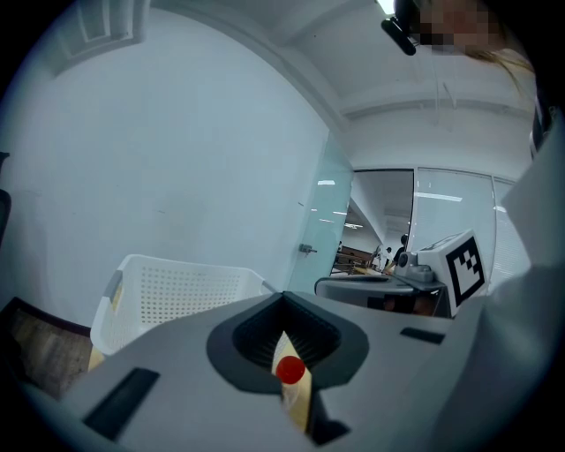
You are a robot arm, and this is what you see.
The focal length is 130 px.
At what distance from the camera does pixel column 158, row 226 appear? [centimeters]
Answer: 57.4 centimeters
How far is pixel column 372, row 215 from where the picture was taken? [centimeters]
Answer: 371.4 centimeters
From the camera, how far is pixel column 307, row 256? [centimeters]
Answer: 145.6 centimeters
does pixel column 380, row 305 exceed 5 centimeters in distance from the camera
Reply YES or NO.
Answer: YES
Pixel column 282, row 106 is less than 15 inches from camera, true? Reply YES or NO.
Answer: NO
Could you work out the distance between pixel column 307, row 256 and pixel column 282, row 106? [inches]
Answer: 59.9 inches
